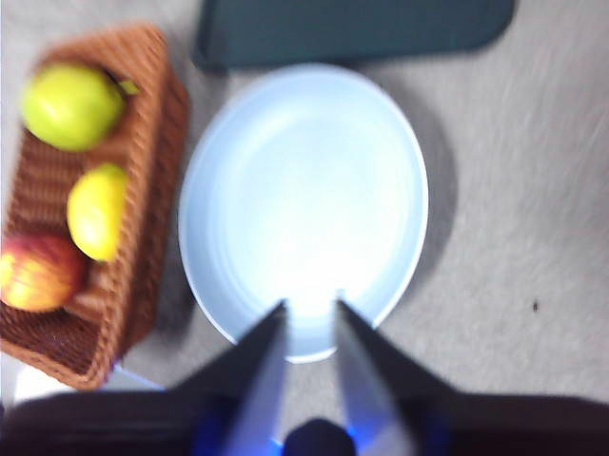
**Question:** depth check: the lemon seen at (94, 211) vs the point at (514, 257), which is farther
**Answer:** lemon seen at (94, 211)

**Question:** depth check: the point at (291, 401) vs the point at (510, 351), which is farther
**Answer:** point at (291, 401)

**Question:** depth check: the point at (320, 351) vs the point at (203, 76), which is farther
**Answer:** point at (203, 76)

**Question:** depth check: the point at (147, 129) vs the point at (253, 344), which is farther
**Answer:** point at (147, 129)

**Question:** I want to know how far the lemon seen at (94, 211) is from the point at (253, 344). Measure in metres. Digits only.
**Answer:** 0.298

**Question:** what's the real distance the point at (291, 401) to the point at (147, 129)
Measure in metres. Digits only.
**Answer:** 0.225

